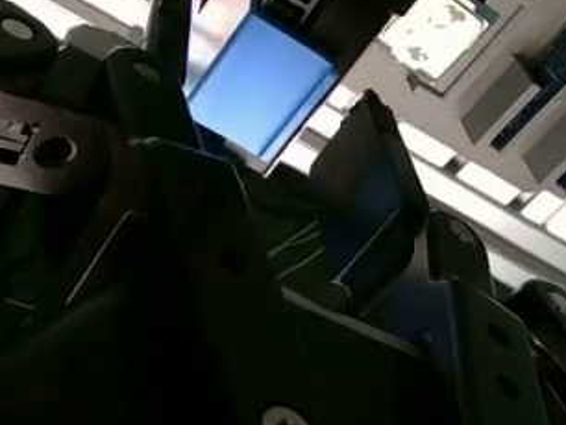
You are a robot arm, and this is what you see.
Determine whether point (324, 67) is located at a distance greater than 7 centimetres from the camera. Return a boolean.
true
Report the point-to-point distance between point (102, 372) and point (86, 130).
Best guess: 4.1 centimetres.
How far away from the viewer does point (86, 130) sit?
Maybe 10.2 centimetres.
